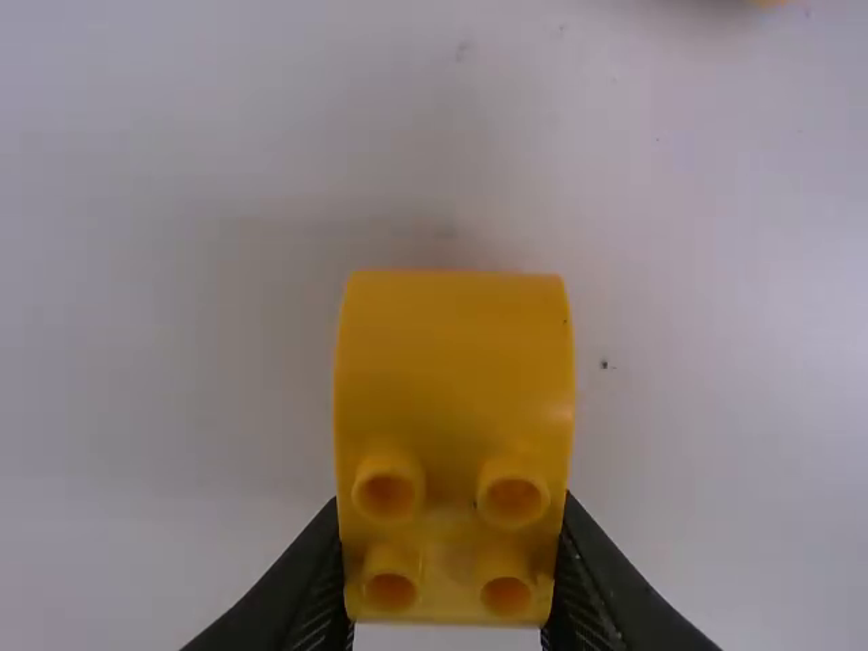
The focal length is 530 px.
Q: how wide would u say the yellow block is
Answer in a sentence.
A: To grasp the yellow block, the gripper must open about 2.9 centimeters.
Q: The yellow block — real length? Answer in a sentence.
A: The actual length of the yellow block is close to 5.0 centimeters.
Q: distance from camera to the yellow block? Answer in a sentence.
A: The distance between the lens and the yellow block is 6.3 centimeters.
